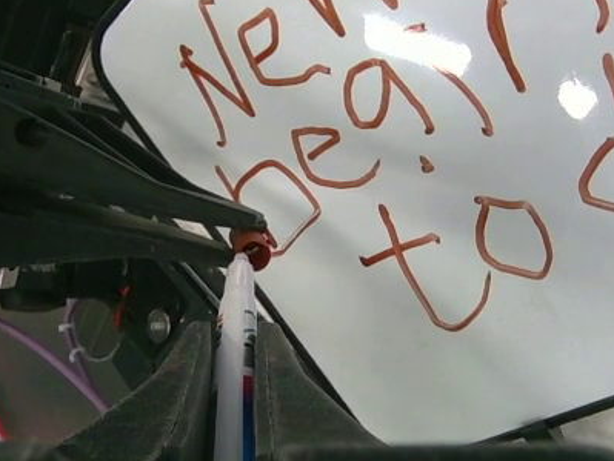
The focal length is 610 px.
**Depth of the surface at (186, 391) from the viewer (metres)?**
The surface at (186, 391) sits about 0.097 metres away.

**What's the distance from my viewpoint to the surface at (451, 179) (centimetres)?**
About 27.8 centimetres from the camera.

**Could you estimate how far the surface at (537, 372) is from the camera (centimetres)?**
Depth: 29.5 centimetres.

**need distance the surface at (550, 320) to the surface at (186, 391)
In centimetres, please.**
approx 22.9 centimetres

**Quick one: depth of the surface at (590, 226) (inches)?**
10.4 inches.

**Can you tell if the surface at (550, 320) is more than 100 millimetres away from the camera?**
yes

